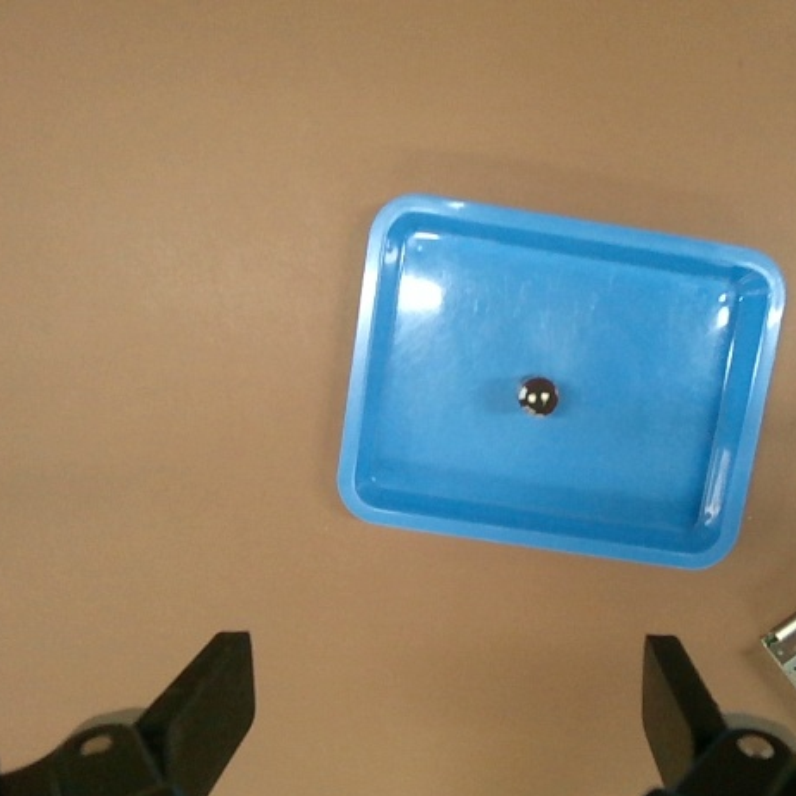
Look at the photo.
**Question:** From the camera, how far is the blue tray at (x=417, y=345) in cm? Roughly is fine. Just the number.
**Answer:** 56

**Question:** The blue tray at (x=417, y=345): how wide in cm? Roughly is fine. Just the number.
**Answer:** 33

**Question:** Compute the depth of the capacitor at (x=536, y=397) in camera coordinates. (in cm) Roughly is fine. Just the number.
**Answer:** 52

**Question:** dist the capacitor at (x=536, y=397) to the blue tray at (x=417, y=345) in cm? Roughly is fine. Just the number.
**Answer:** 11

